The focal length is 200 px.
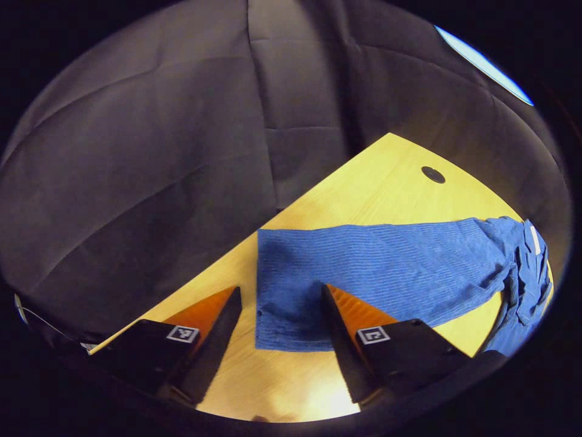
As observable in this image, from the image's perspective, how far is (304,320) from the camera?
5.64 inches

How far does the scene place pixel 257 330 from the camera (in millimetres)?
138

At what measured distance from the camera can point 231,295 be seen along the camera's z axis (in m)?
0.134

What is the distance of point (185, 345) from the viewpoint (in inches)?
2.20

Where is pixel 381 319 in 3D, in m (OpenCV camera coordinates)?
(0.051, 0.062, 0.085)

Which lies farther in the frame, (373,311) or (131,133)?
(131,133)

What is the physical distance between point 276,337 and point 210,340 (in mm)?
81

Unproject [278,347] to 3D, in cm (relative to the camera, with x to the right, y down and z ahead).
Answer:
(-0.9, 12.2, 12.8)

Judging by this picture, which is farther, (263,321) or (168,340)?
(263,321)

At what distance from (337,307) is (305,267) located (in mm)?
79

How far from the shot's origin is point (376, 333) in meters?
0.067

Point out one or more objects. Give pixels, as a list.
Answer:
- table (373,182)

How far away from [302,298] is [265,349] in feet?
0.207

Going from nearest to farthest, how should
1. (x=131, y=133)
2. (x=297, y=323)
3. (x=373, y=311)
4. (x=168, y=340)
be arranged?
(x=168, y=340) → (x=373, y=311) → (x=297, y=323) → (x=131, y=133)

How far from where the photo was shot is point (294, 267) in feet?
0.602

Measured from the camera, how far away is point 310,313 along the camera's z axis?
5.86 inches

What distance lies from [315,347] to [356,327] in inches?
3.00

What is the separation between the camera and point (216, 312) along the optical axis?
0.101 m
